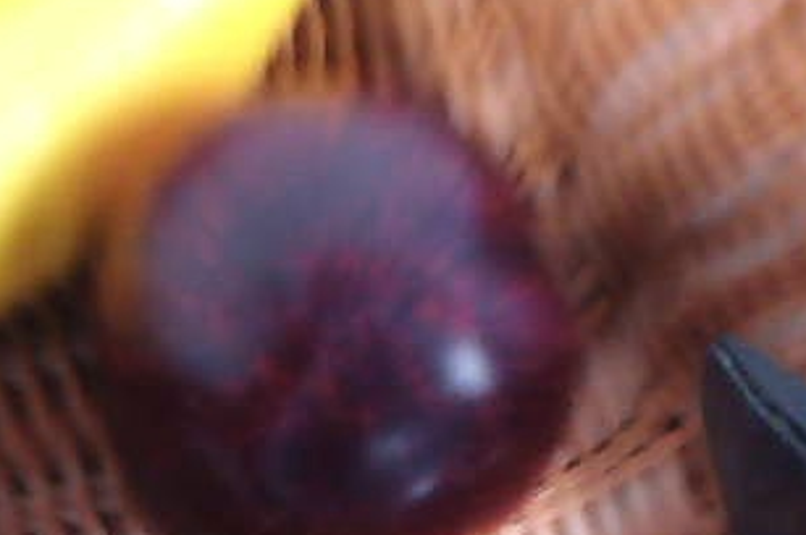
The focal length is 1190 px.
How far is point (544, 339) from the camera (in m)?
0.128
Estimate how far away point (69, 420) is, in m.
0.175
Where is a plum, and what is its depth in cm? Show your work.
Location: (337, 339)
Endpoints: (119, 451), (528, 247)
Size in the image = √((528 - 119)² + (451 - 247)²) = 457 px
True size ≈ 5.0 cm
Distance = focal length · true size / size in the image = 1190 · 5.0 / 457 = 13.0 cm
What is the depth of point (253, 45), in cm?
15.7
